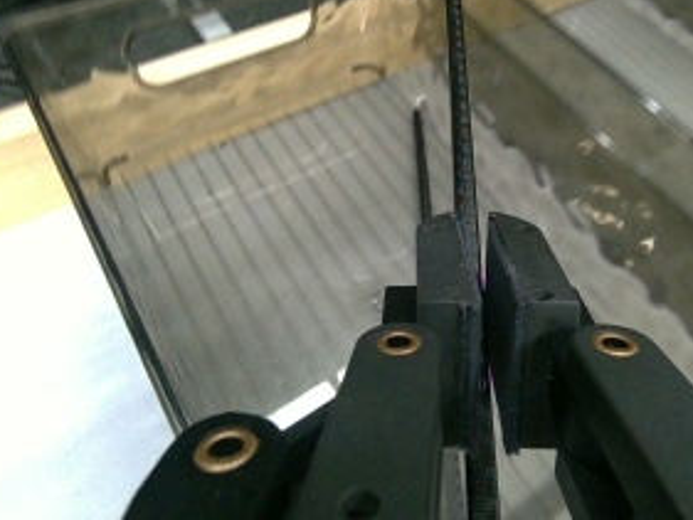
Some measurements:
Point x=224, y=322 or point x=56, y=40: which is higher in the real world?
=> Point x=56, y=40.
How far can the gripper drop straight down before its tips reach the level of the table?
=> 10.9 centimetres.
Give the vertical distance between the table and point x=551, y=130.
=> 5.7 centimetres.
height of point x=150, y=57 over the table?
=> 4.7 centimetres.
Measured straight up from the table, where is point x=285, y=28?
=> 4.1 centimetres.
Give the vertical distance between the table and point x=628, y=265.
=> 3.6 centimetres.
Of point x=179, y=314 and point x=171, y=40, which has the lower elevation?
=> Point x=179, y=314.
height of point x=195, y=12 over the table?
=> 5.9 centimetres.
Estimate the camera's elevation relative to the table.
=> 20.9 centimetres.
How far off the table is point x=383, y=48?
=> 1.5 centimetres.
